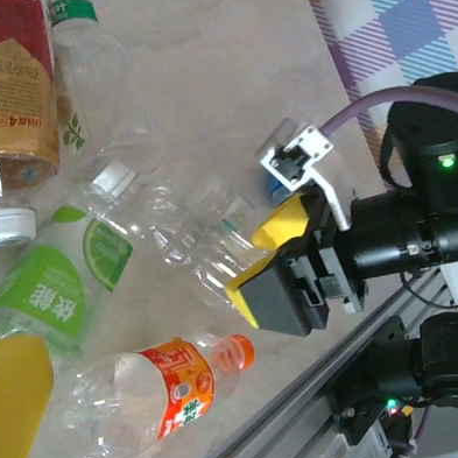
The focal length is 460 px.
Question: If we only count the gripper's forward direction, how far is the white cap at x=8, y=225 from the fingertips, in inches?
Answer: 6.4 inches

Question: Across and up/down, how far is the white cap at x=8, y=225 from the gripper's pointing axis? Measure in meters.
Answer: 0.157 meters to the left, 0.066 meters down

